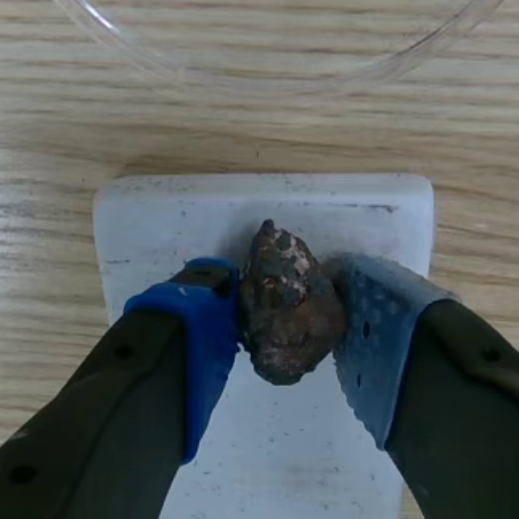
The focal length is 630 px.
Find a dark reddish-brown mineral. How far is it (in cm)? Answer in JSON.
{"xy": [290, 309], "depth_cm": 12.5}
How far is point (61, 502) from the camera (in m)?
0.07
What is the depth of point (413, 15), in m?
0.10
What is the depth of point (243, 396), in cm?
12.4
